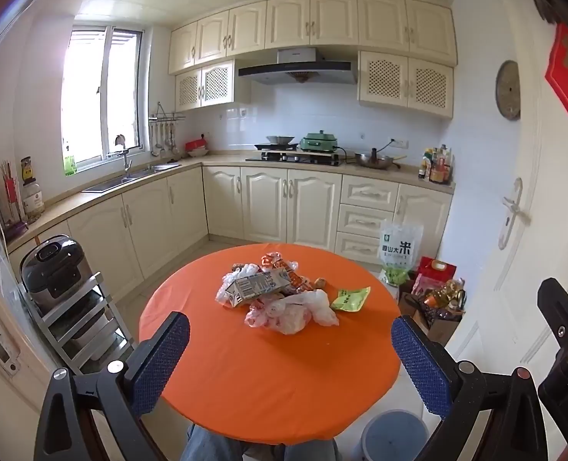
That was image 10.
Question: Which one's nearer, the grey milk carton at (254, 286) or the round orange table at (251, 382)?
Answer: The round orange table

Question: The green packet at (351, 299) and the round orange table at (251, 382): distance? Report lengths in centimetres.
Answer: About 29 centimeters

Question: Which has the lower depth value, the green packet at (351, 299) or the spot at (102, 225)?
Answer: The green packet at (351, 299)

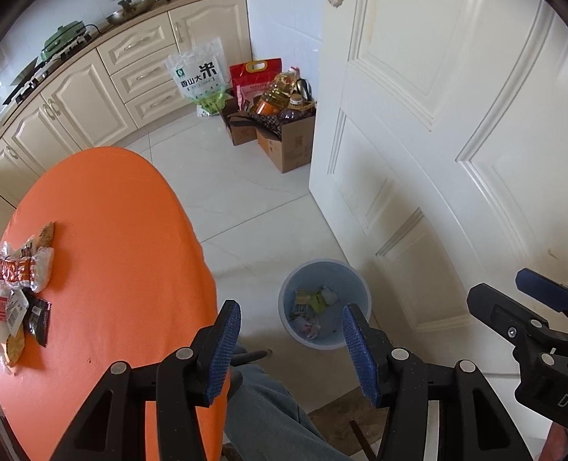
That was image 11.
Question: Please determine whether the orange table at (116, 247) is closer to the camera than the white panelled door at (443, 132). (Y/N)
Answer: Y

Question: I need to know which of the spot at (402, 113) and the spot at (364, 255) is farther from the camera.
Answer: The spot at (364, 255)

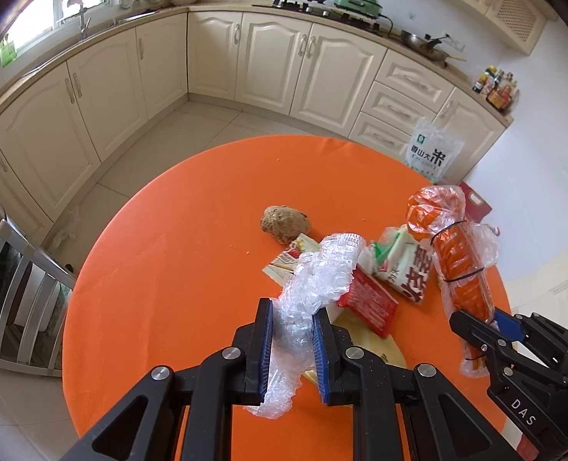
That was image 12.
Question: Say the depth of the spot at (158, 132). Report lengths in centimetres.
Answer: About 151 centimeters

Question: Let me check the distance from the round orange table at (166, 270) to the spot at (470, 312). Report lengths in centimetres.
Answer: About 28 centimeters

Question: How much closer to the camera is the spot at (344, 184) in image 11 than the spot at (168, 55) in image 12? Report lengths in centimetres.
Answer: 44 centimeters

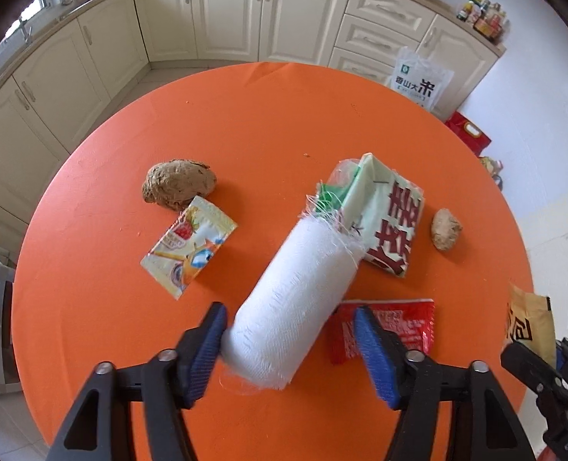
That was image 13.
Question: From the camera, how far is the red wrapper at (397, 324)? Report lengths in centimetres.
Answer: About 15 centimeters

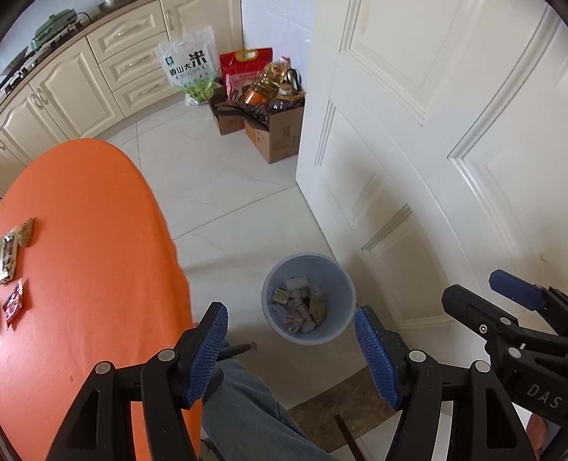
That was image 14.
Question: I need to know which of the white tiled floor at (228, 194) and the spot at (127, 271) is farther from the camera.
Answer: The white tiled floor at (228, 194)

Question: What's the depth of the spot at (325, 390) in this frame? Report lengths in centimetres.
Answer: About 81 centimeters

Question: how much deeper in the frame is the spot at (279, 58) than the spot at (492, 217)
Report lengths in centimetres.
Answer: About 66 centimeters

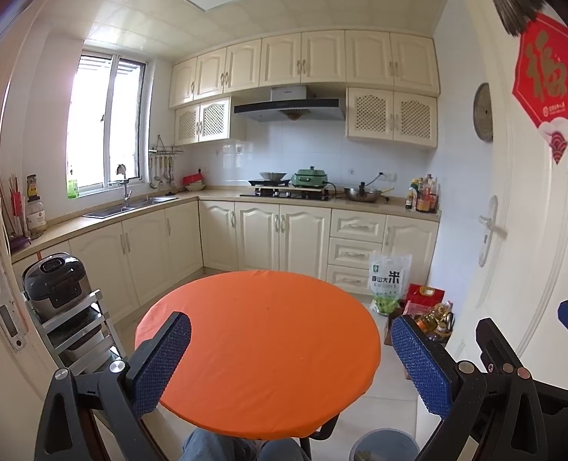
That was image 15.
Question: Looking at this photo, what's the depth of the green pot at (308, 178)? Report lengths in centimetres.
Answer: About 221 centimeters

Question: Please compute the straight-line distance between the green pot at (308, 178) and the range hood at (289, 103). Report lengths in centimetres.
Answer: About 74 centimeters

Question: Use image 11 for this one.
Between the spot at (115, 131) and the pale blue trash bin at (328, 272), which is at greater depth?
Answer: The spot at (115, 131)

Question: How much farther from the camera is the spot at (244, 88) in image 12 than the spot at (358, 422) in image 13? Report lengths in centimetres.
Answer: 144 centimeters

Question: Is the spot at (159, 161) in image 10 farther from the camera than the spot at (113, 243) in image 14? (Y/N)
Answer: Y

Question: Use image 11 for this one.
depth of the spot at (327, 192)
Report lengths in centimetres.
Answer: About 93 centimeters

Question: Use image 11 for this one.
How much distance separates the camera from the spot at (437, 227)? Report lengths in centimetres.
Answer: About 40 centimeters

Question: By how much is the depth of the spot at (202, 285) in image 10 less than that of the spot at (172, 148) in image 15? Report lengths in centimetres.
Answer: 217 centimeters

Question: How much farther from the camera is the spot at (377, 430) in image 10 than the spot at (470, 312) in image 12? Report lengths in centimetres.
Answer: 54 centimeters

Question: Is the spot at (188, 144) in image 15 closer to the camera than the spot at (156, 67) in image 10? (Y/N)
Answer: N

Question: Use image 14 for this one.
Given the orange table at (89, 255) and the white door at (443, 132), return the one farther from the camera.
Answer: The white door

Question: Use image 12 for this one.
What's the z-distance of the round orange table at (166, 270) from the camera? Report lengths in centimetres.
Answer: About 21 centimeters

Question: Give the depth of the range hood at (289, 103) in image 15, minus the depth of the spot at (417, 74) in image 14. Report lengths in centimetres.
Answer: 179 centimeters

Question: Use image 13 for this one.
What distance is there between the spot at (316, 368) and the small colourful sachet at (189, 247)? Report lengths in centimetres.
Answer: About 11 centimeters

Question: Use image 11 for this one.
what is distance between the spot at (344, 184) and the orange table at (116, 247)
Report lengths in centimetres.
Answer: About 68 centimeters

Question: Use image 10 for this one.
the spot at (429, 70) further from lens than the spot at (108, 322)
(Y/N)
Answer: Y

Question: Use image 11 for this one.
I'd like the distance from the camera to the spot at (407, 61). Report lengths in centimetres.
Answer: About 29 centimeters

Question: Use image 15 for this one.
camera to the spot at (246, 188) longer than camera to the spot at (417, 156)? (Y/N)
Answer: Y

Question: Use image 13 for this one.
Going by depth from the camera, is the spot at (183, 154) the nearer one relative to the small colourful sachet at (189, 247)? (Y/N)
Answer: N

